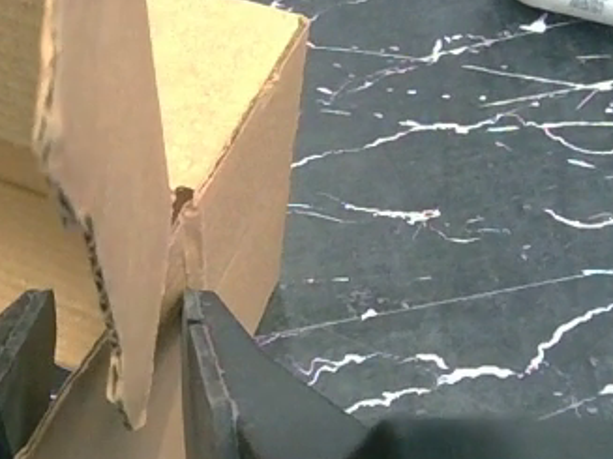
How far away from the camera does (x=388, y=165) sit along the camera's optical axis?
0.841ft

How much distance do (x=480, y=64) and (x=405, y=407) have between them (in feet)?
0.401

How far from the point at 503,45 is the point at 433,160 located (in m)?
0.055

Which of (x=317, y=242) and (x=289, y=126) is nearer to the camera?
(x=289, y=126)

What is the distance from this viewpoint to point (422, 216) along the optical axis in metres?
0.247

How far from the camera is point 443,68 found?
27.8cm

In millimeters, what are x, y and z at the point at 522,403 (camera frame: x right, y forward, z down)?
(53, 220, 44)

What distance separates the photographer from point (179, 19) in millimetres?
154

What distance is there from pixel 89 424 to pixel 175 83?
0.062m

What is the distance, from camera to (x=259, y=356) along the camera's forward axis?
0.344 ft

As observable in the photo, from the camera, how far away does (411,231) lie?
0.245 meters

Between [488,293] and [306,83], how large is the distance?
0.090 meters

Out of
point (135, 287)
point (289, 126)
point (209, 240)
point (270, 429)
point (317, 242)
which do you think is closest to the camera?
point (270, 429)

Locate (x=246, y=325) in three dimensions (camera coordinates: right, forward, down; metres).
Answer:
(-0.016, 0.209, 0.024)

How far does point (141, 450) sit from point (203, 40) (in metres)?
0.081

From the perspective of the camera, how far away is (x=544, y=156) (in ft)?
0.857

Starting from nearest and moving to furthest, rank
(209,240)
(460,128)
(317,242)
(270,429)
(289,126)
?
(270,429)
(209,240)
(289,126)
(317,242)
(460,128)

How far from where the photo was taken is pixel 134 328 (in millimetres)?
111

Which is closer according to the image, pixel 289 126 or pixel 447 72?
pixel 289 126

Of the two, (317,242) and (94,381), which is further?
(317,242)

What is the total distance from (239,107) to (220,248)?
28mm

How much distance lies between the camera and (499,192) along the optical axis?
25.4 centimetres

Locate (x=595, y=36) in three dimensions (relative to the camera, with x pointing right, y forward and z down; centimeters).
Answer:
(9.4, 28.9, -6.4)
